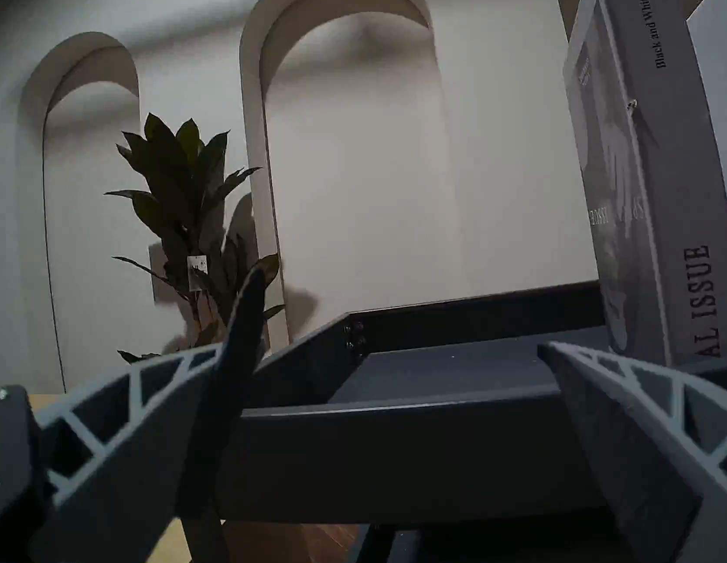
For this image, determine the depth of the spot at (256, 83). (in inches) Estimated at 69.8 in.
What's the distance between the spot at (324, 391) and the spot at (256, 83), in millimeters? My estimate is 1717 mm.
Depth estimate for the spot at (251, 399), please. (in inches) 11.9 in from the camera.
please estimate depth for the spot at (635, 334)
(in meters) Around 0.253 m.
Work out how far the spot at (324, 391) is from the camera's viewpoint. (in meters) Close to 0.419 m.
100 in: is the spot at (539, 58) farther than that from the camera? no
